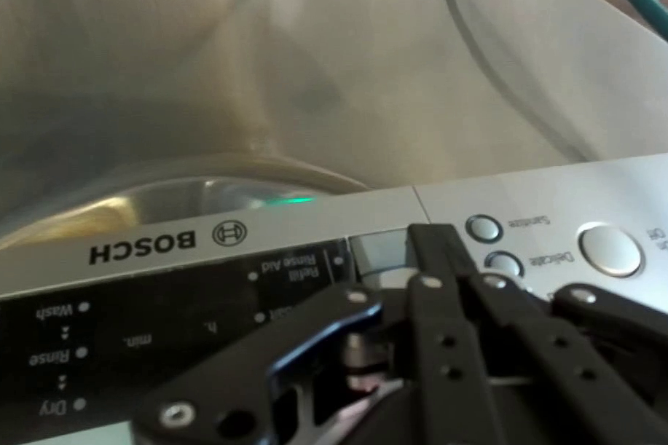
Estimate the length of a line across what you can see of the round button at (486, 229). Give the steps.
Physical size ≈ 1.3 cm
Opposite edges: (467, 220), (500, 237)
Apparent size = sqrt((500 - 467)^2 + (237 - 220)^2) = 37 px
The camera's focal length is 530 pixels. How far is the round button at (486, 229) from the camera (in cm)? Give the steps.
Distance from the camera = focal length * physical size / apparent size = 530 * 1.3 / 37 = 18.6 cm
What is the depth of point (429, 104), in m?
0.278
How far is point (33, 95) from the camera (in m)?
0.278
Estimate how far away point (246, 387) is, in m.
0.092
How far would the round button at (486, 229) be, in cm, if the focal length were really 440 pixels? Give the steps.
Distance from the camera = focal length * physical size / apparent size = 440 * 1.3 / 37 = 15.5 cm
